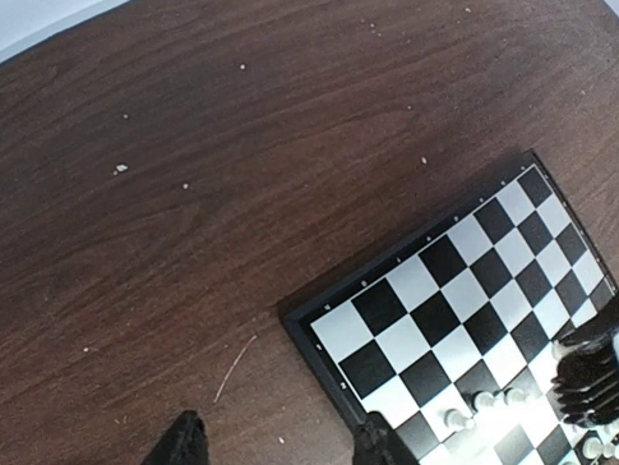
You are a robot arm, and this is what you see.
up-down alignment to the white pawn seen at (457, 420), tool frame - Down: 16.3 centimetres.
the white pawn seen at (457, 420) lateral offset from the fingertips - Right: 12.9 centimetres.
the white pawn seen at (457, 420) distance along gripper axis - 12.0 centimetres.
